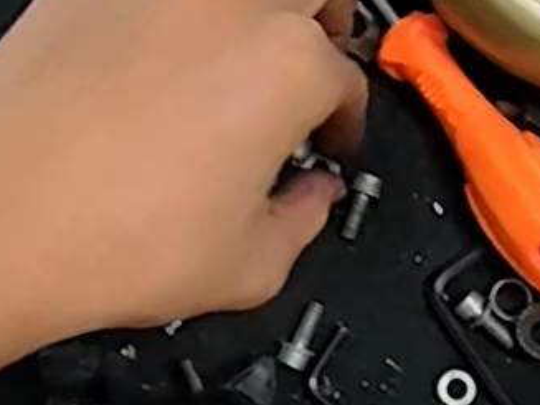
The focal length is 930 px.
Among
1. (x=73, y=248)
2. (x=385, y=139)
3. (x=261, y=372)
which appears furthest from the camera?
(x=385, y=139)

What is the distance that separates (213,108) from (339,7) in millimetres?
72

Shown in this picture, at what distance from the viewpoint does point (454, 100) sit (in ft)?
0.944

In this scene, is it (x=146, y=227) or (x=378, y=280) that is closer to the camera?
(x=146, y=227)

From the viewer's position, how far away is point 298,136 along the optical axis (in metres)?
0.225

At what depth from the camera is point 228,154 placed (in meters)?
0.213

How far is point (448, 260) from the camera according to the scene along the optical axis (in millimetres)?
296

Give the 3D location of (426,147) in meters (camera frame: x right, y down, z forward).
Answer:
(0.052, -0.018, 0.308)

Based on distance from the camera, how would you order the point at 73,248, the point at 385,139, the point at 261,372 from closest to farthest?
the point at 73,248 → the point at 261,372 → the point at 385,139

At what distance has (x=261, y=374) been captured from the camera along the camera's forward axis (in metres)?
0.271

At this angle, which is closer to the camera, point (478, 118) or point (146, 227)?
point (146, 227)

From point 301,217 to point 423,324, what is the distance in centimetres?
5.9

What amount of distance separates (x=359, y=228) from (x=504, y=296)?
51mm

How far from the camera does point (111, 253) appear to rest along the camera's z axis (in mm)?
208

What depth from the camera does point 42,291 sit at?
20.2 centimetres

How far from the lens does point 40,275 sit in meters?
0.201

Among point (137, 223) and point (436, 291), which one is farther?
point (436, 291)

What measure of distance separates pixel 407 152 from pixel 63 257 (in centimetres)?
14.0

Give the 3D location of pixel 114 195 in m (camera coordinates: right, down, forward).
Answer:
(-0.033, -0.001, 0.205)

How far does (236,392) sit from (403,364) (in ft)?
0.178

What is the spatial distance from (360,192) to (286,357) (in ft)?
0.187

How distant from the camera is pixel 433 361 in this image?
0.944ft

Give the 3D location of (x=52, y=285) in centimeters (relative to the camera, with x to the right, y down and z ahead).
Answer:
(-4.6, 1.7, 20.3)
